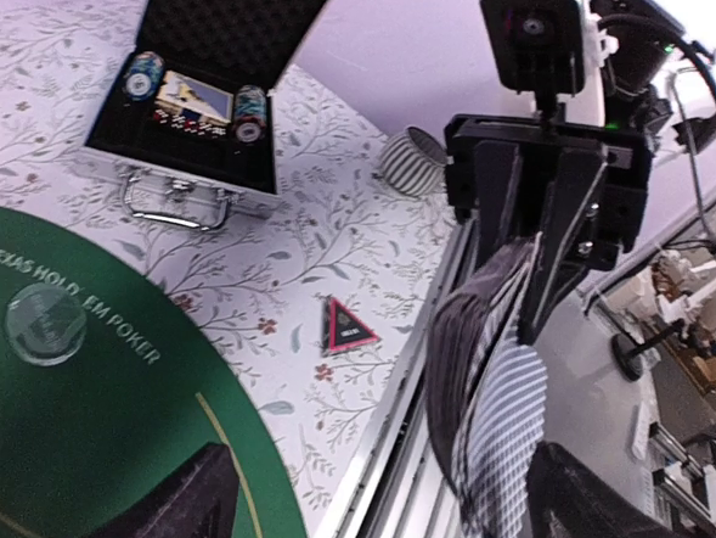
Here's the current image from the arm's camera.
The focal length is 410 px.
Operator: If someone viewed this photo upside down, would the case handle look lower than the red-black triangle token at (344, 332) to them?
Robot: Yes
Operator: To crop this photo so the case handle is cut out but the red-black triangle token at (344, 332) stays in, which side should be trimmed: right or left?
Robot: Left
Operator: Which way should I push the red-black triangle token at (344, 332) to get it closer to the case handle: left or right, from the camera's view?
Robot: Left
